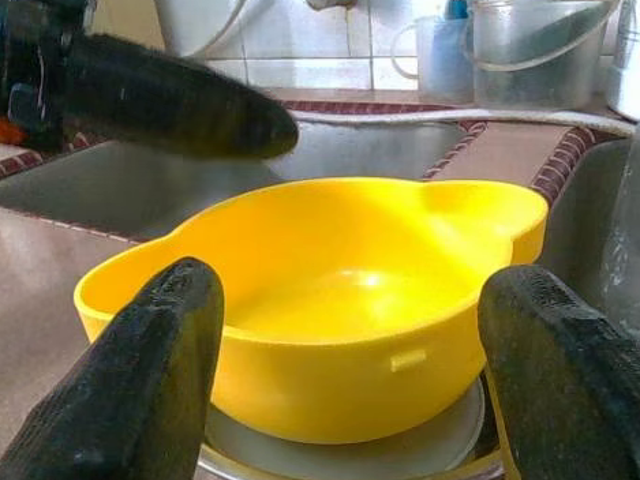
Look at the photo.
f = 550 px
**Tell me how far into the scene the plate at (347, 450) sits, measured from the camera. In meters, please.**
0.160 m.

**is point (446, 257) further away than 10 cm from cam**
Yes.

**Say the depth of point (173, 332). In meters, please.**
0.073 m.

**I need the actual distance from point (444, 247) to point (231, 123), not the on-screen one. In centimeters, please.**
9.3 cm.

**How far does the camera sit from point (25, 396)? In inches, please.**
8.9 in.

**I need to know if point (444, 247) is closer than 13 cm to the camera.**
No.

